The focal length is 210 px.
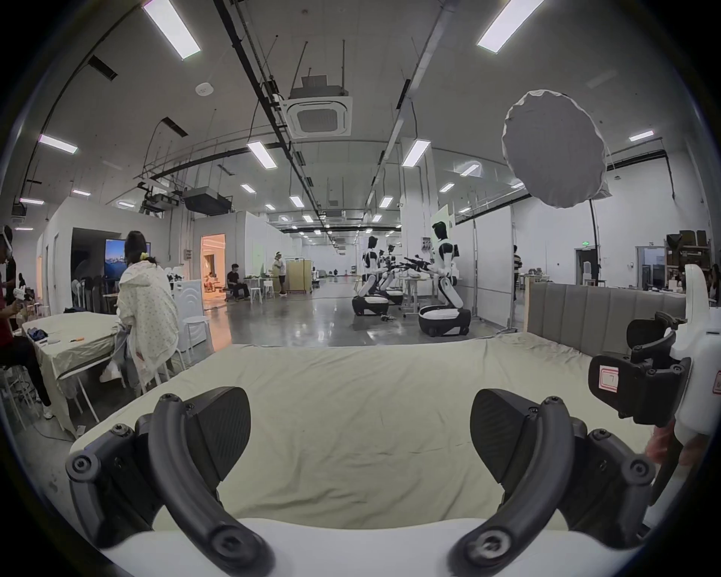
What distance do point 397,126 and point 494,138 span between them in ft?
12.08

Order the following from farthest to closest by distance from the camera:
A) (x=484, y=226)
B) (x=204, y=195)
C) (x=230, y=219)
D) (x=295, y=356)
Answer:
(x=230, y=219)
(x=204, y=195)
(x=484, y=226)
(x=295, y=356)

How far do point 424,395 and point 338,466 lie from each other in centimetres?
39.5

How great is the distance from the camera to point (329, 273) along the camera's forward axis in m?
8.31

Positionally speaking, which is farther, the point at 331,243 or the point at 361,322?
the point at 331,243

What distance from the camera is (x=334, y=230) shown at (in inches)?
325.03

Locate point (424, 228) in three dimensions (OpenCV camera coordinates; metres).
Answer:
(1.969, -1.887, 6.298)

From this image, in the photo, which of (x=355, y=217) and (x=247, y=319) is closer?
(x=247, y=319)

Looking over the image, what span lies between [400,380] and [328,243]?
8.08 metres

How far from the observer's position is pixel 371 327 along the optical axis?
3463mm

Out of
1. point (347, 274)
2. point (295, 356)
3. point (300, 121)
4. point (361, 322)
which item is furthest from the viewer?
point (347, 274)

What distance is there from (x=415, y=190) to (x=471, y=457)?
7.04 m

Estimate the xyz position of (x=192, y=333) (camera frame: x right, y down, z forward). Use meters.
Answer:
(-2.096, 0.541, 2.074)

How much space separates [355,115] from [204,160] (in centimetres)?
412.1

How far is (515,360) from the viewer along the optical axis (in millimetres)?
811

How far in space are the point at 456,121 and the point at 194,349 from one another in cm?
765.7

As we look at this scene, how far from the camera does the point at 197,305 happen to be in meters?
2.25

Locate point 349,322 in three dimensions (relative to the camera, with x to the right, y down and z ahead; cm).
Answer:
(-21.6, 60.5, 382.1)

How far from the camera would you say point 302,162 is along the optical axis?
6870 millimetres

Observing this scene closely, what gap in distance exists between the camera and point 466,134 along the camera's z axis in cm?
500.3

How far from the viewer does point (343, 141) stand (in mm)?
6023

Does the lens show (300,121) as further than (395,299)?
No

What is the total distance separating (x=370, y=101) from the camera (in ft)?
13.08
